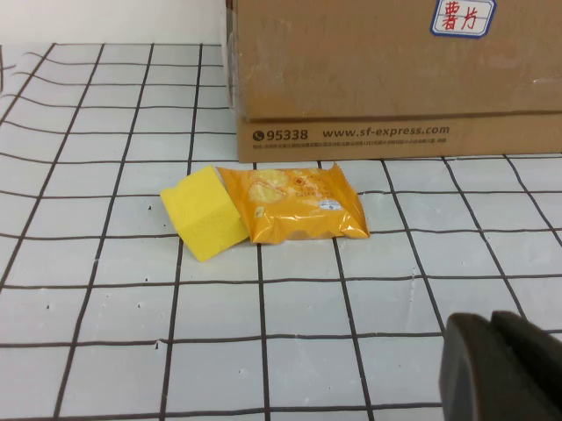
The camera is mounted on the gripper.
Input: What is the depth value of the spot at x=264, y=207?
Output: Around 32.0 centimeters
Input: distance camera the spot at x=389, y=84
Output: Around 36.3 centimeters
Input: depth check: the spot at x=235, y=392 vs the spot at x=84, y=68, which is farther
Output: The spot at x=84, y=68
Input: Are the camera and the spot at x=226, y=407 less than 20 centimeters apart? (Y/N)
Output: N
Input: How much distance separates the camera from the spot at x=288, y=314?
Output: Around 29.7 centimeters
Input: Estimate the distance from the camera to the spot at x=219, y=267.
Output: Around 32.2 centimeters
